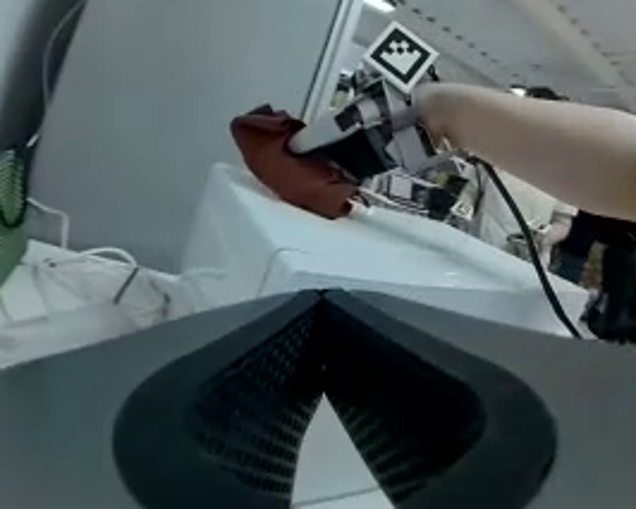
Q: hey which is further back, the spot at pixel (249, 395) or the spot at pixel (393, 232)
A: The spot at pixel (393, 232)
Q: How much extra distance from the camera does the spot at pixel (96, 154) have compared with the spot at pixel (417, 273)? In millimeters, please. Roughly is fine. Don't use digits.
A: Two hundred fifty-one millimetres
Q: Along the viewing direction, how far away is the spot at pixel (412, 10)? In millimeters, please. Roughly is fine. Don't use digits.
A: Three thousand three hundred thirty-three millimetres
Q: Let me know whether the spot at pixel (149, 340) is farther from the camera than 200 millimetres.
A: No
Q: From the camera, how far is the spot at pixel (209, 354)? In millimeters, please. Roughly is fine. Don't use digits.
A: Eighty-two millimetres
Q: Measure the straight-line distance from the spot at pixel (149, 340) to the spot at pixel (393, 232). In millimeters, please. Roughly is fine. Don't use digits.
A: Three hundred eighty-one millimetres
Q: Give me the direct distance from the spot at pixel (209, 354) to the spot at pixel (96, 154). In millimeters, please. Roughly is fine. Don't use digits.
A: Six hundred thirty-one millimetres
